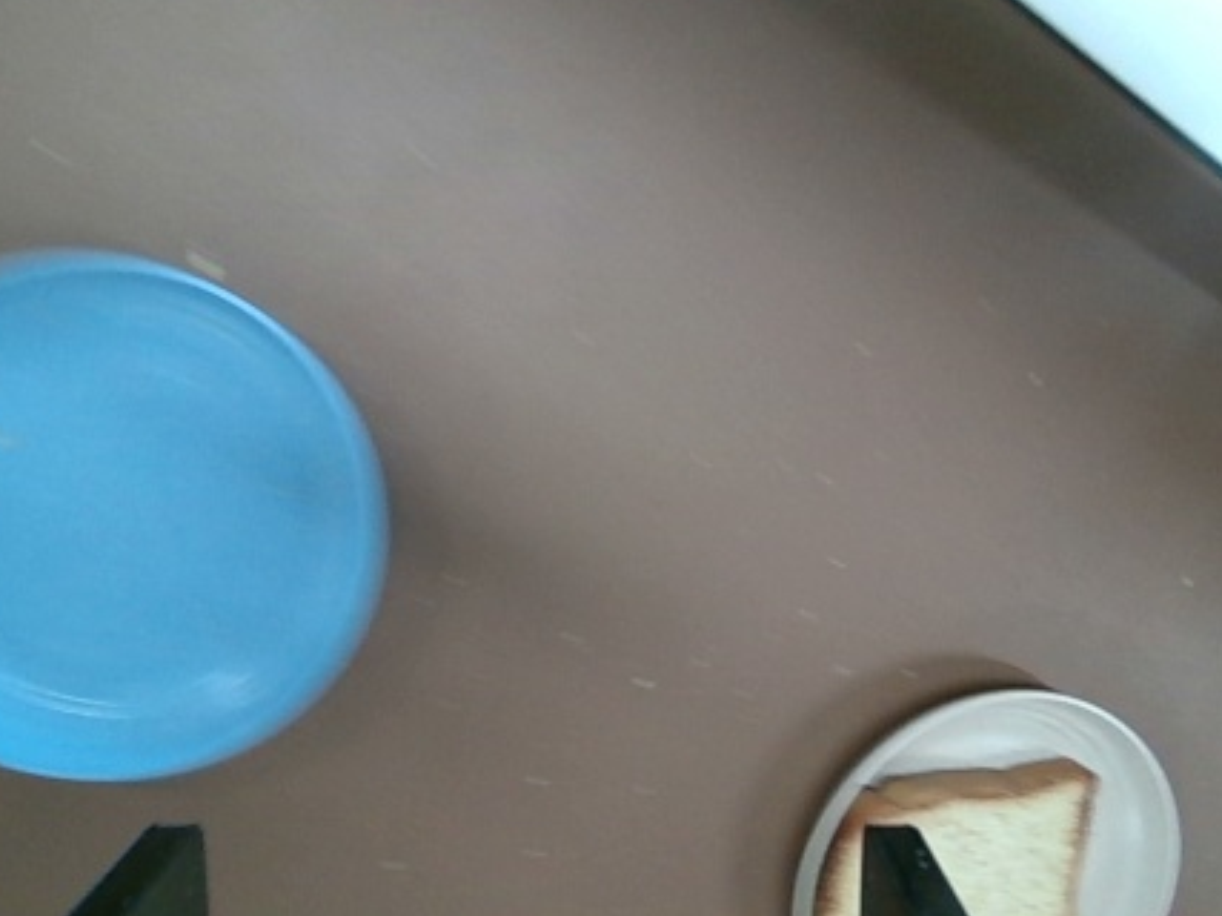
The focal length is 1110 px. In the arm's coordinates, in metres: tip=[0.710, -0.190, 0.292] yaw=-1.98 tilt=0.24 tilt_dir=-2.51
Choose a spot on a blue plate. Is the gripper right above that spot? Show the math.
Blue plate: pixel (81, 519)
Spot straight below the gripper: (425, 431)
Error right in the image ~ -0.133 m
Error up in the image ~ -0.024 m
Image right, in the arm's axes = (cos(yaw), sin(yaw)) = (cos(-1.98), sin(-1.98)) = (-0.398, -0.917)
Image up, in the arm's axes = (-sin(yaw), cos(yaw)) = (0.917, -0.398)
Move = error right * image right + error up * image up = -0.133 * (-0.398, -0.917) + (-0.024) * (0.917, -0.398) = (0.031, 0.132) m
Target = tip + move = (0.710, -0.190) + (0.031, 0.132) = (0.741, -0.058) m
Length of the move = sqrt(0.031**2 + 0.132**2) = 0.136 m
Lined up (within 0.02 m)? 0.136 >= 0.02, so no
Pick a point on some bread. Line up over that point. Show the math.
Bread: pixel (985, 848)
Spot straight below the gripper: (425, 431)
Error right in the image ~ 0.259 m
Error up in the image ~ -0.225 m
Image right, in the arm's axes = (cos(yaw), sin(yaw)) = (cos(-1.98), sin(-1.98)) = (-0.398, -0.917)
Image up, in the arm's axes = (-sin(yaw), cos(yaw)) = (0.917, -0.398)
Move = error right * image right + error up * image up = 0.259 * (-0.398, -0.917) + (-0.225) * (0.917, -0.398) = (-0.309, -0.148) m
Target = tip + move = (0.710, -0.190) + (-0.309, -0.148) = (0.401, -0.338) m
Length of the move = sqrt((-0.309)**2 + (-0.148)**2) = 0.343 m
Lined up already (within 0.02 m)? 0.343 >= 0.02, so no
